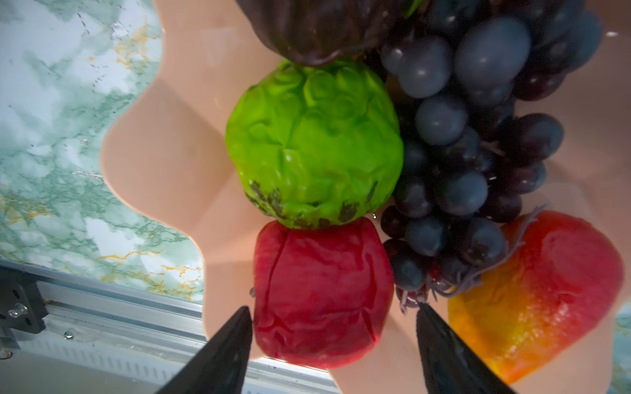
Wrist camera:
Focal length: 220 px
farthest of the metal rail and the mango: the metal rail
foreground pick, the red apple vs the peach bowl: the red apple
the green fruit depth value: 6.8 centimetres
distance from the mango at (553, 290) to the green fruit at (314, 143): 10.4 centimetres
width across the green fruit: 6.3 centimetres
